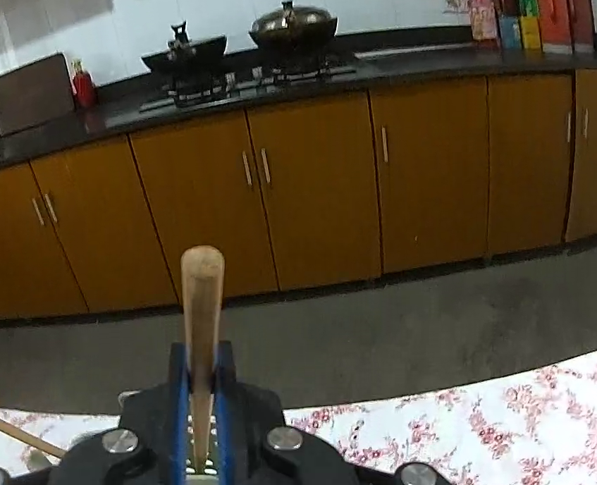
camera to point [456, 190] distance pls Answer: Its depth is about 142.1 cm.
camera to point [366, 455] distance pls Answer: Its depth is about 35.1 cm.
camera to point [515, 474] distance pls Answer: Its depth is about 30.7 cm.
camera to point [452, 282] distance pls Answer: Its depth is about 157.8 cm.
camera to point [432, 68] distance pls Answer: Its depth is about 125.6 cm.
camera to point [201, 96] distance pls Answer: Its depth is about 131.9 cm.
